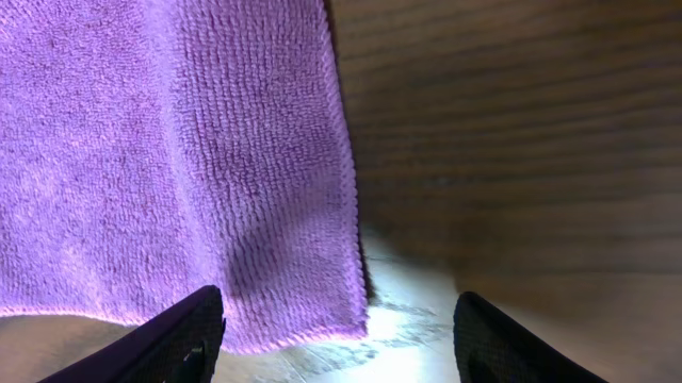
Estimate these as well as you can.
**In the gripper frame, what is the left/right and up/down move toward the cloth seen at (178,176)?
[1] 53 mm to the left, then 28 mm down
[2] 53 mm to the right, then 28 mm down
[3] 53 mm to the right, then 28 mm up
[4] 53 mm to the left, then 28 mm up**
4

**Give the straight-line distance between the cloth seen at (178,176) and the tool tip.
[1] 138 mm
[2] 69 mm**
2

